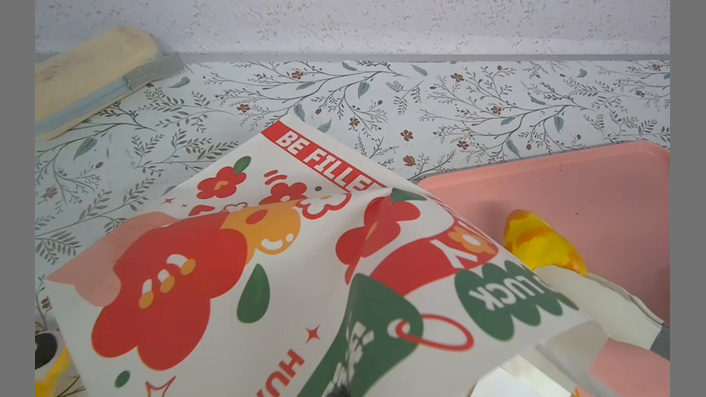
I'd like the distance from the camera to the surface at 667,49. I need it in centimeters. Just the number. 66.8
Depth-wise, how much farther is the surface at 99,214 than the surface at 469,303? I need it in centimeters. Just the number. 26.6
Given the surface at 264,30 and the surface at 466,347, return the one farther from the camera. surface at 264,30
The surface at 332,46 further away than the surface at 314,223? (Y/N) Y
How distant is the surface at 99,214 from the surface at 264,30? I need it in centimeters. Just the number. 31.8
